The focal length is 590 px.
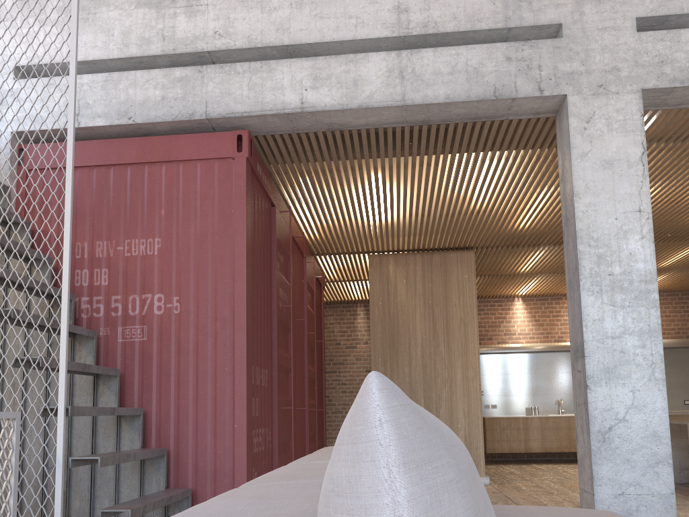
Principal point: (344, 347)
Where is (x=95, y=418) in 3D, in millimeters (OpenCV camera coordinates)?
(-1849, 526, 4377)

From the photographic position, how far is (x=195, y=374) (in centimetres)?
448

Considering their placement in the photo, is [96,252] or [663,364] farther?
[96,252]

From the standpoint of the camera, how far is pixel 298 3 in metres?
4.61

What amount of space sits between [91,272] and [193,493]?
1.90 metres

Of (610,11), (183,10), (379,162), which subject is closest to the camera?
(610,11)

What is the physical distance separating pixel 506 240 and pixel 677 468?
3659mm

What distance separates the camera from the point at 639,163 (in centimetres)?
422

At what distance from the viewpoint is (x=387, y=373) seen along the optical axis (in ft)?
26.6

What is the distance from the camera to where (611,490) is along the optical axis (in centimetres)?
399

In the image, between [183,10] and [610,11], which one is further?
[183,10]

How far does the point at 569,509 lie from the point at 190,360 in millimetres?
2865

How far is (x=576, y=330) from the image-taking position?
4.28 metres

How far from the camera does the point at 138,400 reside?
14.7ft

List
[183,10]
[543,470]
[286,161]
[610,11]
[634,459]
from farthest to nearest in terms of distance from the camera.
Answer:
[543,470], [286,161], [183,10], [610,11], [634,459]

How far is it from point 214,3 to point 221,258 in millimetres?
2047

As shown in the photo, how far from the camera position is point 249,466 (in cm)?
442

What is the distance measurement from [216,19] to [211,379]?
284cm

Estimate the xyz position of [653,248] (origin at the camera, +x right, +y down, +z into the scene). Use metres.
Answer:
(2.17, -0.69, 4.14)

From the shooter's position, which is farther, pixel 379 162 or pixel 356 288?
pixel 356 288

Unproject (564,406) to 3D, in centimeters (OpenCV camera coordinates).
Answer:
(418, 113, 1120)

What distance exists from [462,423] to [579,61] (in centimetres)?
478

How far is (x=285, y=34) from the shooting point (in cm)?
459
